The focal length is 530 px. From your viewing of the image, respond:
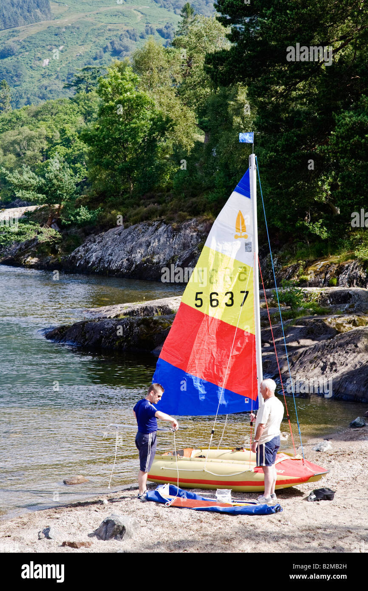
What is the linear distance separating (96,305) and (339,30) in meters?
21.5

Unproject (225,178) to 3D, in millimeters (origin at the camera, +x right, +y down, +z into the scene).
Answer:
(3889, -11101, 49844)

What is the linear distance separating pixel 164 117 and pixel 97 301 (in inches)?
1390

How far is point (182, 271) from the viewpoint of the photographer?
49438 millimetres

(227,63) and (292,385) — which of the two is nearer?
(292,385)

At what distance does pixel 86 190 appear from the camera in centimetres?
7106

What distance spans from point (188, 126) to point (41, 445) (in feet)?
172

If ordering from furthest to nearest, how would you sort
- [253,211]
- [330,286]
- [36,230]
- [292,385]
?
[36,230] → [330,286] → [292,385] → [253,211]

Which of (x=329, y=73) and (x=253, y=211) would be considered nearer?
(x=253, y=211)

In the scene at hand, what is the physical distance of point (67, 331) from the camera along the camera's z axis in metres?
27.4

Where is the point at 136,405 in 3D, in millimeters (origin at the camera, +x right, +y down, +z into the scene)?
(-943, 2167, 10367)

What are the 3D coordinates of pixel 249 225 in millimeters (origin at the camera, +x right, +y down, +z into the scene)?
(1317, -1419, 10609)

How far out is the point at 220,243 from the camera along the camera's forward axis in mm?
10734

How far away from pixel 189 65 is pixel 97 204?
92.3ft

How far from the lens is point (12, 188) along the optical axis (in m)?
60.5

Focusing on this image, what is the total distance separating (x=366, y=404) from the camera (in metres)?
16.9

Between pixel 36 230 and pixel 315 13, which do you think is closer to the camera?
pixel 315 13

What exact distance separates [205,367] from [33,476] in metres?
4.91

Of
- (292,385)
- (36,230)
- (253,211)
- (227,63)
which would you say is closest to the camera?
(253,211)

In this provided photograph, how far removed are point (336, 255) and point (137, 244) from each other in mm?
24494

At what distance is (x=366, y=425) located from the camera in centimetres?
1473

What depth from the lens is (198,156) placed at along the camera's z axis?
195 ft

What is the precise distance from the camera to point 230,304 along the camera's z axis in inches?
423
